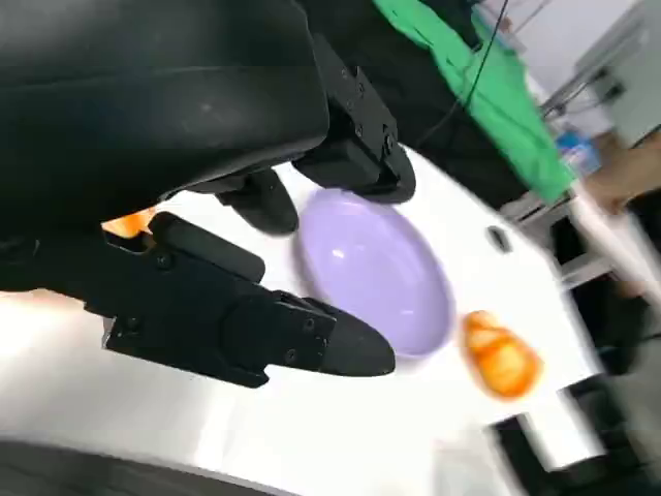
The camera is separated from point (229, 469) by 10 in.
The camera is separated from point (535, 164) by 34 in.
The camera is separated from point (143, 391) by 9 in.
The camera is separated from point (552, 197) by 35 in.
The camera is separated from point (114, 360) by 9 in.
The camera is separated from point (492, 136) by 33 in.
